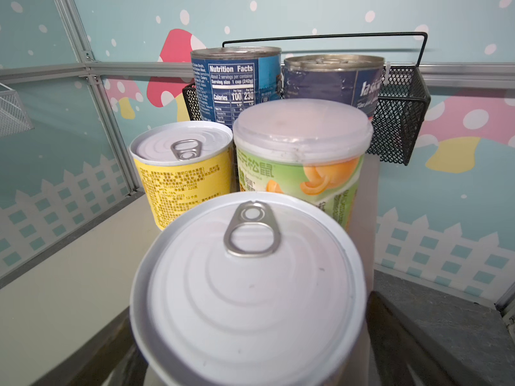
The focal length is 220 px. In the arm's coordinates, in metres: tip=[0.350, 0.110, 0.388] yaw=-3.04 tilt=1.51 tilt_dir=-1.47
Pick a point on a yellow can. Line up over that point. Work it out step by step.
Yellow can: at (182, 153)
Where the gripper would land: (259, 307)
Offset right in the picture ~ -0.054 m
Offset up in the picture ~ 0.085 m
Picture right, in the arm's axes = (cos(yaw), sin(yaw)) = (cos(-3.04), sin(-3.04)) = (-0.995, -0.101)
Picture up, in the arm's axes = (-sin(yaw), cos(yaw)) = (0.101, -0.995)
Move = offset right * picture right + offset up * picture up = -0.054 * (-0.995, -0.101) + 0.085 * (0.101, -0.995) = (0.062, -0.079) m
Goal = tip + move = (0.350, 0.110) + (0.062, -0.079) = (0.412, 0.031) m
Distance to move = sqrt(0.062**2 + (-0.079)**2) = 0.100 m
Lined up already (within 0.02 m)? 0.100 >= 0.02, so no
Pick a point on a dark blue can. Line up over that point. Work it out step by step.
Dark blue can: at (341, 78)
Where the gripper would land: (259, 307)
Offset right in the picture ~ 0.054 m
Offset up in the picture ~ 0.098 m
Picture right, in the arm's axes = (cos(yaw), sin(yaw)) = (cos(-3.04), sin(-3.04)) = (-0.995, -0.101)
Picture up, in the arm's axes = (-sin(yaw), cos(yaw)) = (0.101, -0.995)
Move = offset right * picture right + offset up * picture up = 0.054 * (-0.995, -0.101) + 0.098 * (0.101, -0.995) = (-0.044, -0.103) m
Goal = tip + move = (0.350, 0.110) + (-0.044, -0.103) = (0.306, 0.007) m
Distance to move = sqrt((-0.044)**2 + (-0.103)**2) = 0.112 m
Lined up already (within 0.02 m)? 0.112 >= 0.02, so no
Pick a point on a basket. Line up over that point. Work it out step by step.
Basket: at (409, 105)
Where the gripper would land: (259, 307)
Offset right in the picture ~ 0.177 m
Offset up in the picture ~ 0.204 m
Picture right, in the arm's axes = (cos(yaw), sin(yaw)) = (cos(-3.04), sin(-3.04)) = (-0.995, -0.101)
Picture up, in the arm's axes = (-sin(yaw), cos(yaw)) = (0.101, -0.995)
Move = offset right * picture right + offset up * picture up = 0.177 * (-0.995, -0.101) + 0.204 * (0.101, -0.995) = (-0.156, -0.221) m
Goal = tip + move = (0.350, 0.110) + (-0.156, -0.221) = (0.194, -0.111) m
Distance to move = sqrt((-0.156)**2 + (-0.221)**2) = 0.271 m
Lined up already (within 0.02 m)? 0.271 >= 0.02, so no
